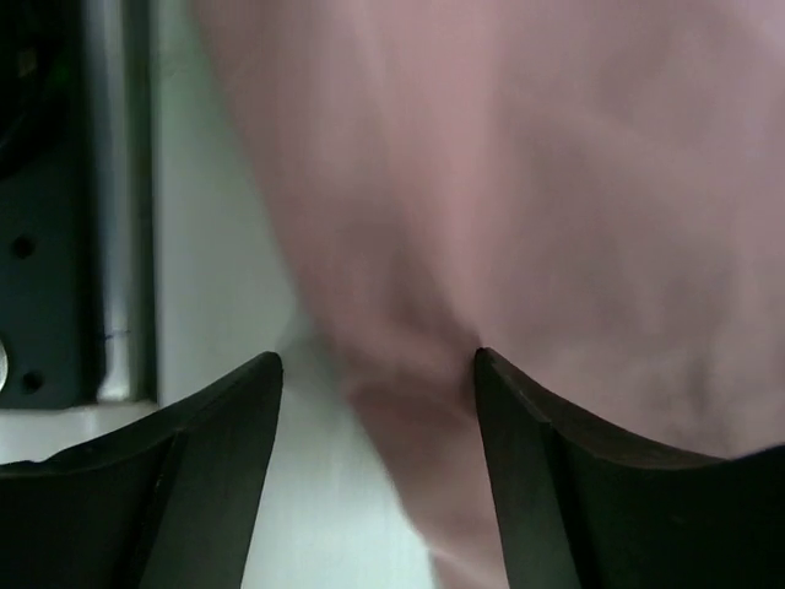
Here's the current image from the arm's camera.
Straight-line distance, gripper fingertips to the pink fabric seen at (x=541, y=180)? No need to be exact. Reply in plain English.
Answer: About 7 cm from the pink fabric.
